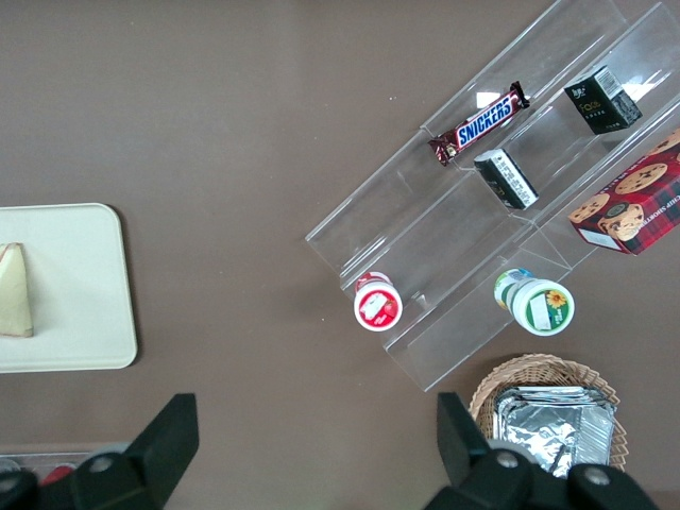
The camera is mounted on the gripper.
**Estimate the distance that separates pixel (457, 300) and pixel (420, 424). Measure in meters. Number only.**
0.211

**Camera-to-pixel (457, 300) range? Measure in meters. Number only.**
0.604

**At what distance from the camera does pixel (420, 424) appear? Measure in meters. Number only.**
0.656

**what depth is pixel (436, 226) at
Measure in meters. Number only.**
0.609

**Looking at this photo, what's the depth of pixel (345, 61)? Measure in meters. Number only.**
0.570

**how much deeper in the frame is pixel (100, 286) than pixel (504, 99)
Measure in meters. Number only.**
0.140

**Pixel (169, 185) closer than 0.4 metres to the lens? True or false?**
False.

